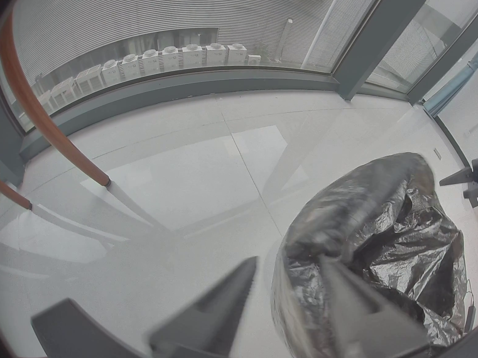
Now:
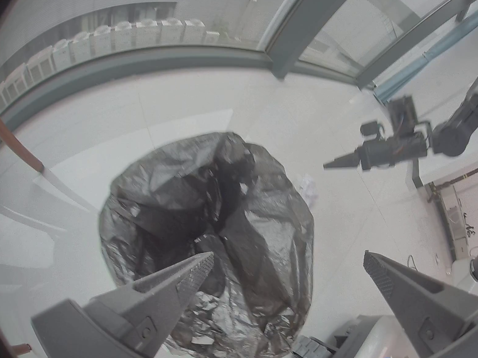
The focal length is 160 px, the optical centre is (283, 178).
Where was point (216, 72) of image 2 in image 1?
[291, 94]
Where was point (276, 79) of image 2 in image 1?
[344, 101]
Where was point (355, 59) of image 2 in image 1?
[402, 76]
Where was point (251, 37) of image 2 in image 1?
[319, 59]
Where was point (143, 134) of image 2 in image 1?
[234, 155]
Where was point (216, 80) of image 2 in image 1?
[294, 102]
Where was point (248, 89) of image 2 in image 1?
[324, 111]
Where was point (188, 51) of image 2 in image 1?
[265, 73]
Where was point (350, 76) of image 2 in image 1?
[402, 93]
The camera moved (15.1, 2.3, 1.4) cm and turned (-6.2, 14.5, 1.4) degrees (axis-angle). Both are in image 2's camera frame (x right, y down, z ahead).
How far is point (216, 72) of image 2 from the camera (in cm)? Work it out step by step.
Match in image 1: (291, 94)
Lens distortion: too large to triangulate
Depth by eye ≈ 54.9 cm
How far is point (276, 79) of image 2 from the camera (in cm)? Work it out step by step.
Match in image 1: (344, 101)
Lens distortion: too large to triangulate
Depth by eye ≈ 75.6 cm
